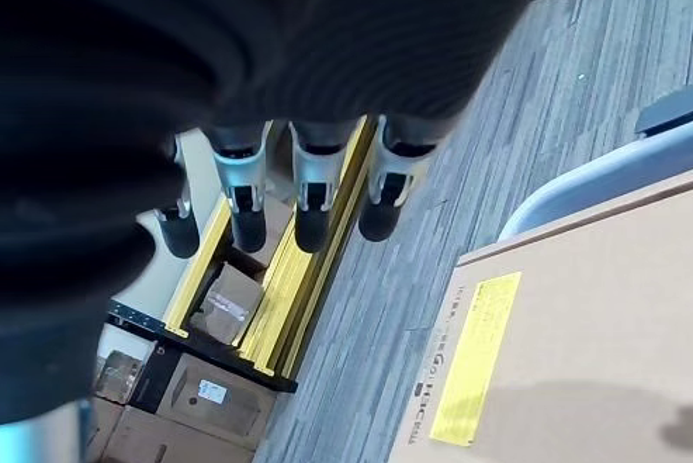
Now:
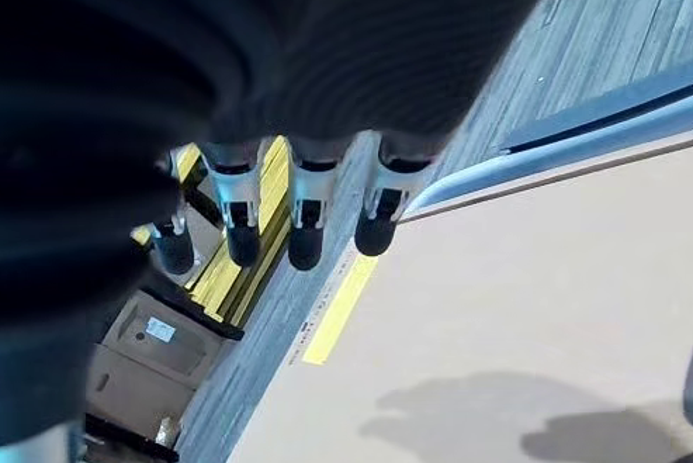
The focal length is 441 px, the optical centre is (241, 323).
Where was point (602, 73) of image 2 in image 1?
[654, 57]
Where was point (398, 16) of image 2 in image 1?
on the gripper
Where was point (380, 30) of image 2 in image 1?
on the gripper
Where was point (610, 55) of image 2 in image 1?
[657, 38]
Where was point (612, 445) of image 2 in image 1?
out of view
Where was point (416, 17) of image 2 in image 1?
on the gripper
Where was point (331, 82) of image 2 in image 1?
on the gripper
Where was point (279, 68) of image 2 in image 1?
on the gripper
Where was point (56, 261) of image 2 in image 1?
on the gripper
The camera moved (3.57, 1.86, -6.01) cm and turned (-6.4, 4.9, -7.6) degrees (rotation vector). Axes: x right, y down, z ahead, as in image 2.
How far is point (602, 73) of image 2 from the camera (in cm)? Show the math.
Same point in image 1: (654, 57)
Lens distortion: too large to triangulate
Depth by eye ≈ 84.2 cm
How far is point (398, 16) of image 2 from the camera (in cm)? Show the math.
Same point in image 1: it moves with the camera, so can't triangulate
Depth by eye ≈ 6.2 cm
